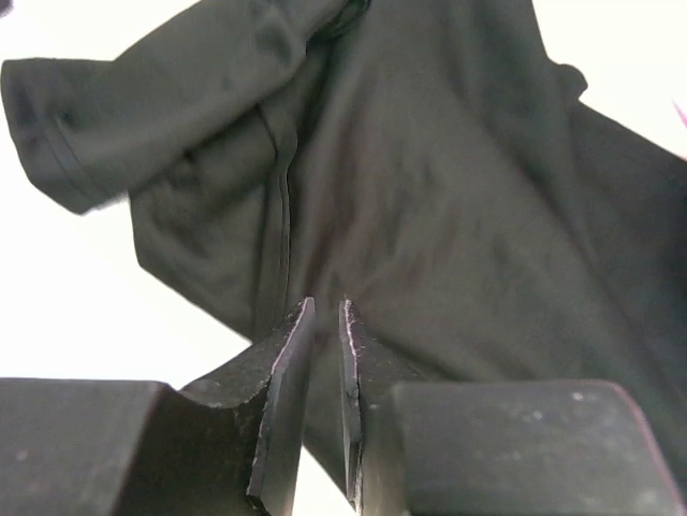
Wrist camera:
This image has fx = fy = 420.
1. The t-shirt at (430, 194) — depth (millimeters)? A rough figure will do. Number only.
229
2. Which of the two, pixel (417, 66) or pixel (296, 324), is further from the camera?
pixel (417, 66)
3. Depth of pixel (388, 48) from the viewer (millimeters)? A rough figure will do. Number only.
241
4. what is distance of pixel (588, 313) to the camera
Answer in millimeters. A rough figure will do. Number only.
242
